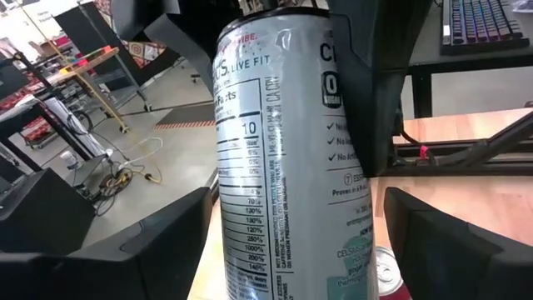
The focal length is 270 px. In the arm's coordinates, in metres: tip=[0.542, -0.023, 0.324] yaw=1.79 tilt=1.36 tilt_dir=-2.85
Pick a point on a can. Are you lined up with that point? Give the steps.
Can: at (296, 199)
Spot straight below the gripper: (293, 199)
Offset right in the image ~ 0.004 m
Offset up in the image ~ -0.021 m
Image right, in the arm's axes = (cos(yaw), sin(yaw)) = (cos(1.79), sin(1.79)) = (-0.217, 0.976)
Image up, in the arm's axes = (-sin(yaw), cos(yaw)) = (-0.976, -0.217)
Move = offset right * image right + offset up * image up = 0.004 * (-0.217, 0.976) + (-0.021) * (-0.976, -0.217) = (0.020, 0.008) m
Goal = tip + move = (0.542, -0.023) + (0.020, 0.008) = (0.562, -0.015) m
Length of the move = sqrt(0.020**2 + 0.008**2) = 0.022 m
Lined up (within 0.02 m)? 0.022 >= 0.02, so no
